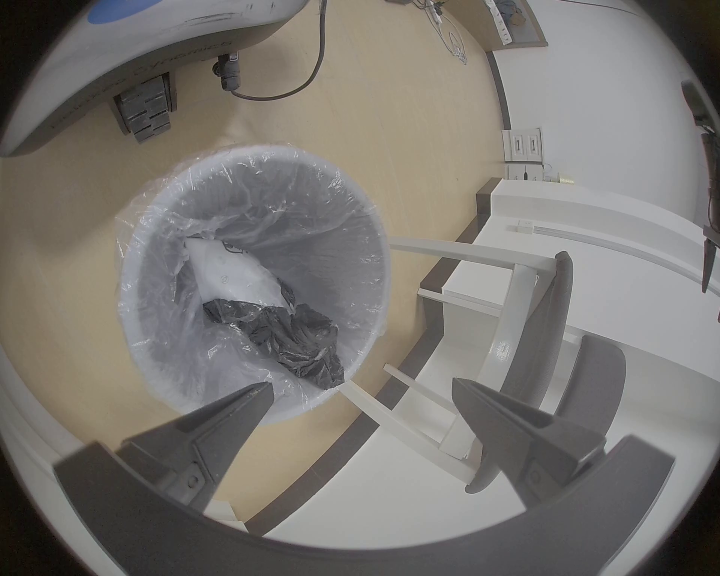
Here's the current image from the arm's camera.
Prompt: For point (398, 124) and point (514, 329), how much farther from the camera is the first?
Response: 250 mm.

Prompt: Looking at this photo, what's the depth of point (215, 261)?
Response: 163 mm.

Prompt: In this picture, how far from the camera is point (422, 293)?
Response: 747 mm.

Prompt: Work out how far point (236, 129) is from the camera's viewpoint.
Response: 235 mm.

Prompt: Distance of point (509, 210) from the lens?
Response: 954 mm.

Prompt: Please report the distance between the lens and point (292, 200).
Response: 156 mm.

